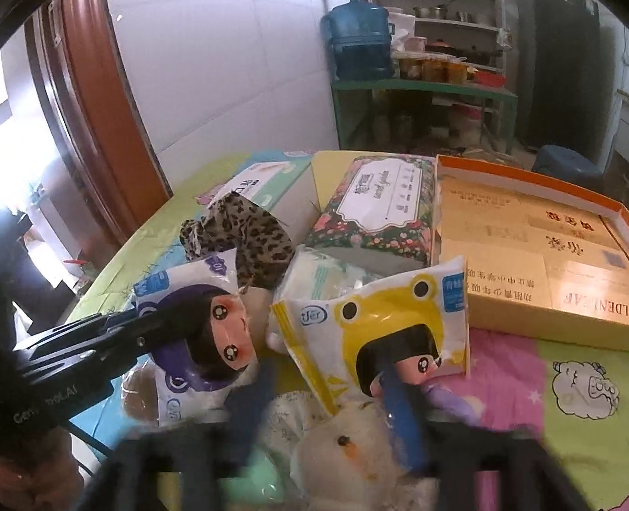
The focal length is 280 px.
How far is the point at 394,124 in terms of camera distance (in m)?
1.698

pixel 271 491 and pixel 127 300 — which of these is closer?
pixel 271 491

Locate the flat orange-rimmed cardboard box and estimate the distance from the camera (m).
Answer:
(555, 261), 0.189 m

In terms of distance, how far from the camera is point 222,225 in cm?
17.0

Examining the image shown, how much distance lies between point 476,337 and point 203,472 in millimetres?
182

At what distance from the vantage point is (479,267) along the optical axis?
0.667 ft

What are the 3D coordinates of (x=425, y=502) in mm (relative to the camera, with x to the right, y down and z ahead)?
(50, 111, 83)

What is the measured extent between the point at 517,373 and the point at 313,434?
0.138 m

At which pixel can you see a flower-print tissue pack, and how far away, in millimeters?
(379, 205), 196 millimeters

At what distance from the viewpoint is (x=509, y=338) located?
0.515 feet

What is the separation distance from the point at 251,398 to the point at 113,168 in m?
0.445

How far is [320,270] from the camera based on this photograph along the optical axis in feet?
0.553

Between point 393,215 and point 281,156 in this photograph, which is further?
point 281,156

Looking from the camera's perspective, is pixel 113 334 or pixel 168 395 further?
pixel 168 395

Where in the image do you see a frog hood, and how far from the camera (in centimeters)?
[379, 330], 13.5 centimeters

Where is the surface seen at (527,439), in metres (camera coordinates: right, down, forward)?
(0.061, 0.051, 0.050)

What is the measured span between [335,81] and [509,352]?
1281 millimetres

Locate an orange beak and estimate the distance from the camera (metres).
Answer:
(356, 463), 0.089 metres

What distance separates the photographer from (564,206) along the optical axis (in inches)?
10.08

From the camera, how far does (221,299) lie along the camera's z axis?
151 mm

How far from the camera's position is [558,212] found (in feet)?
0.816
